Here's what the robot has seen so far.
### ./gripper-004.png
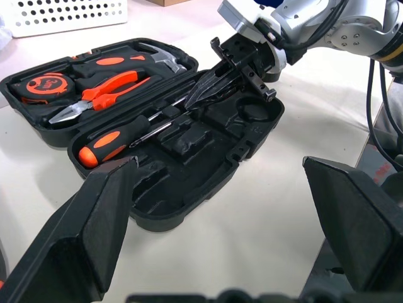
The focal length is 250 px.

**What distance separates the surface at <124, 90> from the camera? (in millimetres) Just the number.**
310

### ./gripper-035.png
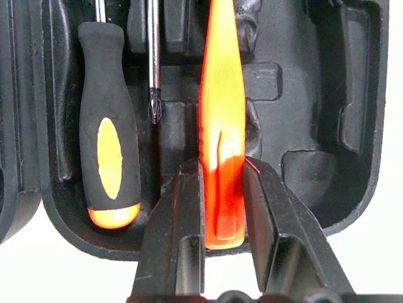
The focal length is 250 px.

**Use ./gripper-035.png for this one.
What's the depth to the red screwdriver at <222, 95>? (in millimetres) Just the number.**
90

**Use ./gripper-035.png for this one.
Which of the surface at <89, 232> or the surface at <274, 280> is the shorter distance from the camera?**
surface at <274, 280>

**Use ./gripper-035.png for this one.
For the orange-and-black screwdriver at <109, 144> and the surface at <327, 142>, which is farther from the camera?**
surface at <327, 142>

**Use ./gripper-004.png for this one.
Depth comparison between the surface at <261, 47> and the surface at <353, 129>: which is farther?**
surface at <353, 129>

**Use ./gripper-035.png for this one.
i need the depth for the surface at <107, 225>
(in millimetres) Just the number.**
99

